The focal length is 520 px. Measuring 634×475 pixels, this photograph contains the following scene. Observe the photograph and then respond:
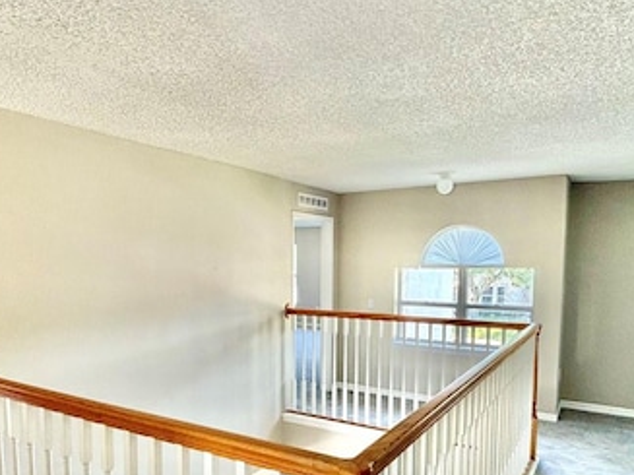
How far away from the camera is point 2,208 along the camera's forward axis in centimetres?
278

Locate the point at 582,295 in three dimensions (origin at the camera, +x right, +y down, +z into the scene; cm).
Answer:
(274, 64, 535)

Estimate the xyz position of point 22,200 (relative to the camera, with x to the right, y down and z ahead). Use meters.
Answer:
(-1.61, -0.18, 2.88)

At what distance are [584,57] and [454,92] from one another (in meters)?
0.58

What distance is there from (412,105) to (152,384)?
2513 millimetres

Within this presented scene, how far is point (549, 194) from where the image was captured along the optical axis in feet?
16.7

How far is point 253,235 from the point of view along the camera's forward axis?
4.69 meters

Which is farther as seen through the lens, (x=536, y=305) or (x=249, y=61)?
(x=536, y=305)

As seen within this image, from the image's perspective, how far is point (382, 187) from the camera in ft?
19.1

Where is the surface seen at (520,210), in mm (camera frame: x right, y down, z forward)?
(2009, -224, 5238)

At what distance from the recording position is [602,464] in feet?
12.6

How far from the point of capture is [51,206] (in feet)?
9.93

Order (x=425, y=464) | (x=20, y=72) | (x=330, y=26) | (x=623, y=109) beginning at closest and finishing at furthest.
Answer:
(x=425, y=464)
(x=330, y=26)
(x=20, y=72)
(x=623, y=109)

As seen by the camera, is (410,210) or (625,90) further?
(410,210)

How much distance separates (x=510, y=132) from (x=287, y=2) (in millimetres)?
2138

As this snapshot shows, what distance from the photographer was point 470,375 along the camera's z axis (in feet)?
6.65

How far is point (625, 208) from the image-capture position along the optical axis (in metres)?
5.23

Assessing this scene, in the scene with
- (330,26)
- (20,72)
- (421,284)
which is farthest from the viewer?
(421,284)

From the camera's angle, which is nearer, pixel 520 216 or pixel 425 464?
pixel 425 464

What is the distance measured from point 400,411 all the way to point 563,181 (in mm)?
2658

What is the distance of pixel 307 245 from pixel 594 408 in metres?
4.04

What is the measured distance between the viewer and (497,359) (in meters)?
2.46

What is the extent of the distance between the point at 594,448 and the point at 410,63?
3.68 m
